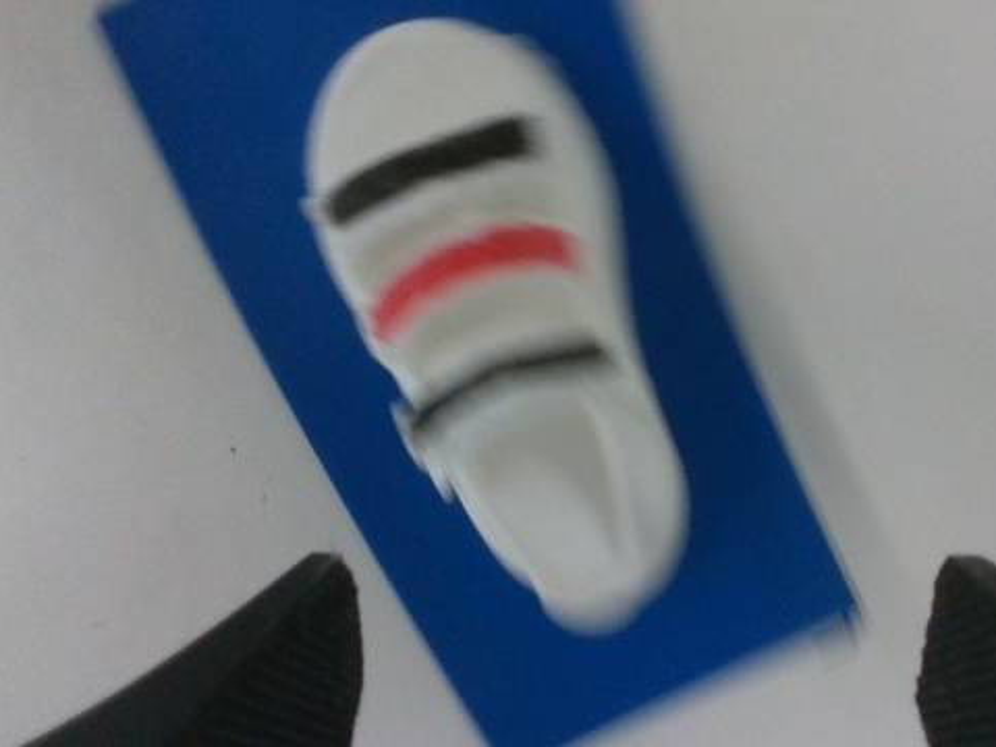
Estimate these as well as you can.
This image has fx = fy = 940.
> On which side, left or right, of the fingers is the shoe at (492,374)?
Left
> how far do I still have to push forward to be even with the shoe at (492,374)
Around 7.6 cm
